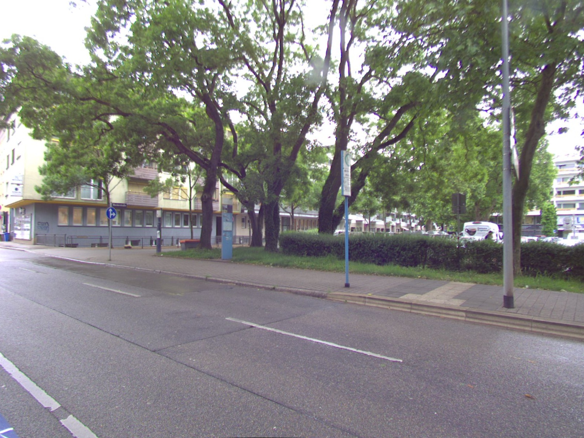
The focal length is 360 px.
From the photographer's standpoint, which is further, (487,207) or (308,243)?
(487,207)

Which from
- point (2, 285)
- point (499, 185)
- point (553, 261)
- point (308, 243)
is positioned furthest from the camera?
point (499, 185)

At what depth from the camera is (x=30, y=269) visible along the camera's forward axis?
13.4 metres

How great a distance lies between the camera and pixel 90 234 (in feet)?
113

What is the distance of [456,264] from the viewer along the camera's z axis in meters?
13.5

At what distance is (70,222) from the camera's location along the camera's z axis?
1293 inches

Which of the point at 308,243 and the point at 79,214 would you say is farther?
the point at 79,214

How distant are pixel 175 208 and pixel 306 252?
1127 inches

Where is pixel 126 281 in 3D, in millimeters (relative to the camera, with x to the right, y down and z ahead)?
(-4997, 1838, 10672)

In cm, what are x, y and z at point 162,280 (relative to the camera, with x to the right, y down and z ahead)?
(-401, 186, 1101)

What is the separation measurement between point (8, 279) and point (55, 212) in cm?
2521

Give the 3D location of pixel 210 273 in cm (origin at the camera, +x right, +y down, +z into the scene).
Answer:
(-279, 183, 1233)

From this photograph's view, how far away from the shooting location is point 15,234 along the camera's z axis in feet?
124

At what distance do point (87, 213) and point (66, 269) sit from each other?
23324 mm

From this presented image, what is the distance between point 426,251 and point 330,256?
151 inches

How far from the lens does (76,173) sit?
23662 millimetres

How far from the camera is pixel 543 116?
11.4 meters

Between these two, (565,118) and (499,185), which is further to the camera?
(499,185)

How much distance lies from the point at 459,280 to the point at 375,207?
1326cm

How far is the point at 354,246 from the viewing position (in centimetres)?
1518

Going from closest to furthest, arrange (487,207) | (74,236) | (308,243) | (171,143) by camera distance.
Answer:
(308,243) < (171,143) < (74,236) < (487,207)

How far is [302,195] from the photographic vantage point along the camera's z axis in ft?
113

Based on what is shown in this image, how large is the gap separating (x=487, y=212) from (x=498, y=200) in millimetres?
10264
